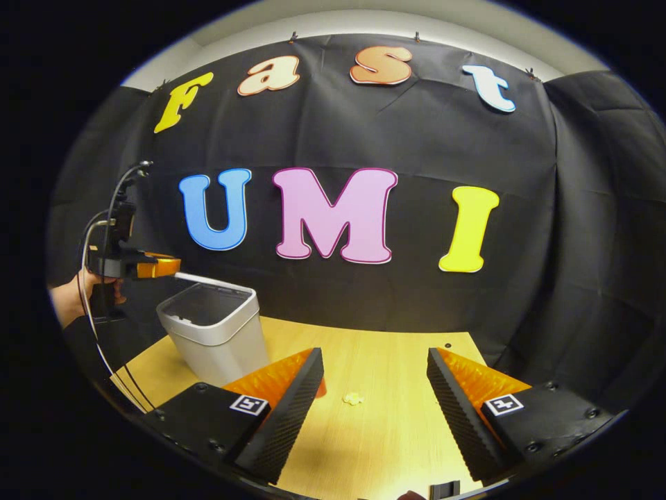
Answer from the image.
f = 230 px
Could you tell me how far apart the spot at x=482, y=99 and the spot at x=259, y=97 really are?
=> Best guess: 28.5 in.
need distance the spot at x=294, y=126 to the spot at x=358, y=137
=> They're about 7.7 in apart.
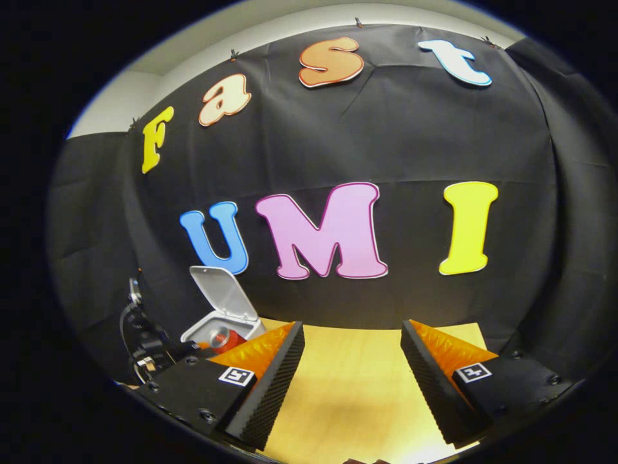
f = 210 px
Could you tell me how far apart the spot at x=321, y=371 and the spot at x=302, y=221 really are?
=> Best guess: 22.0 in.
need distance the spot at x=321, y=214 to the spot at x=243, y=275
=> They're about 17.5 in apart.
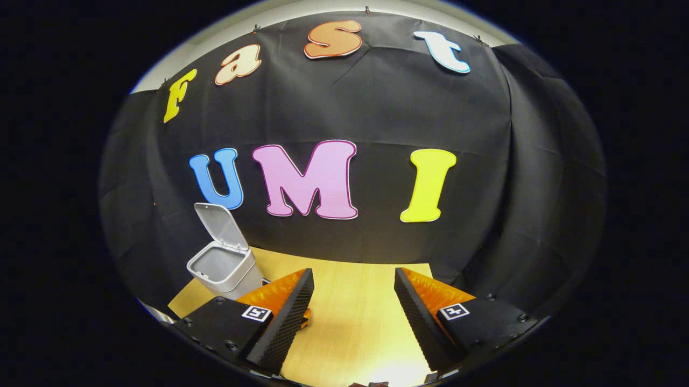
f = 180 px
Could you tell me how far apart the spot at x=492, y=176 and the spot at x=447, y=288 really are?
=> Best guess: 25.0 in.
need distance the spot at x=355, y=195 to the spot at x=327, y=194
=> They're about 3.8 in apart.
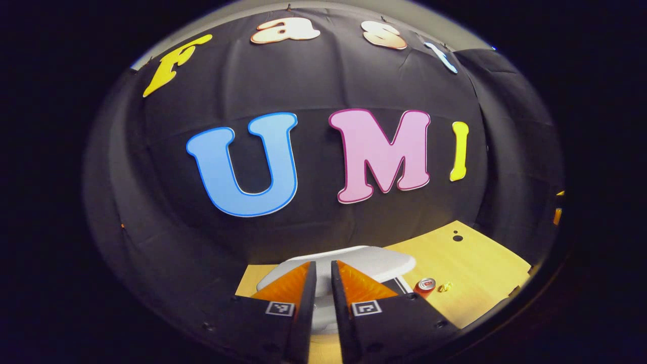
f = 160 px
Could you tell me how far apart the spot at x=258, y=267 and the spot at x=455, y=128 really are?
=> Best guess: 44.1 in.
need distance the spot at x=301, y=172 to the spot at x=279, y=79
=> They're about 12.5 in apart.
